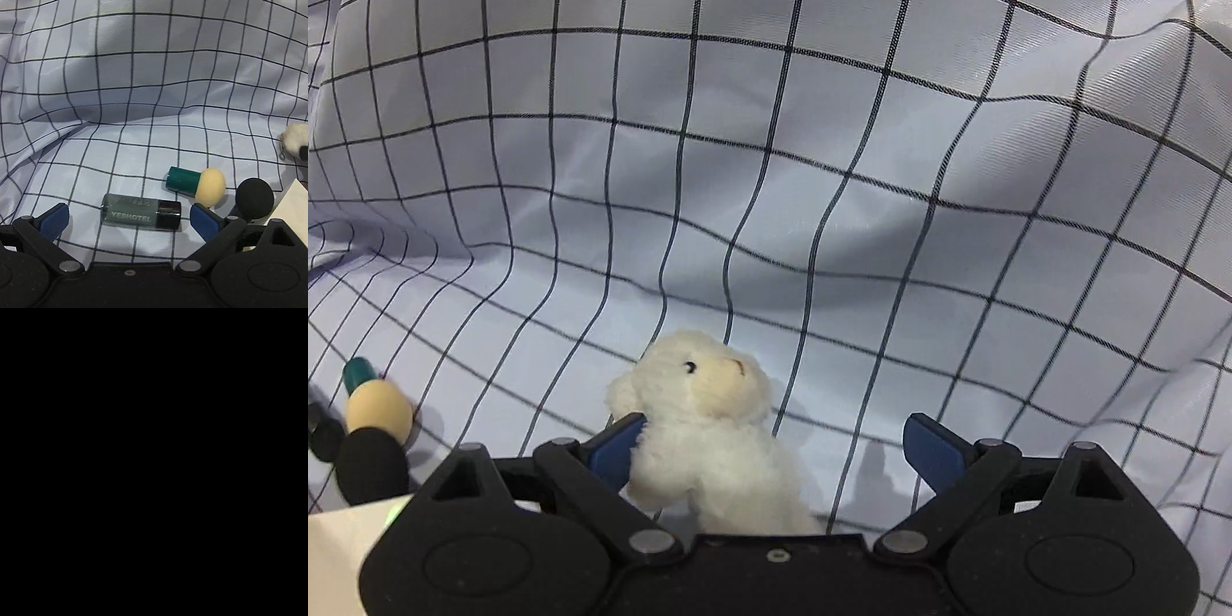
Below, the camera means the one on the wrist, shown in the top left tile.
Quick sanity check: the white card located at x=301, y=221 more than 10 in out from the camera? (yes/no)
no
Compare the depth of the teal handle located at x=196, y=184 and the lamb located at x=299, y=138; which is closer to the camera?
the teal handle
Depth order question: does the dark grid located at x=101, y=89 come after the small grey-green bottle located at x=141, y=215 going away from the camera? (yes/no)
yes
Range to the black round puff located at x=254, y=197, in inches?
about 6.1 in
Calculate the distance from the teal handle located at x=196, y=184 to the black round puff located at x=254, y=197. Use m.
about 0.057 m
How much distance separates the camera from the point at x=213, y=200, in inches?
about 7.2 in
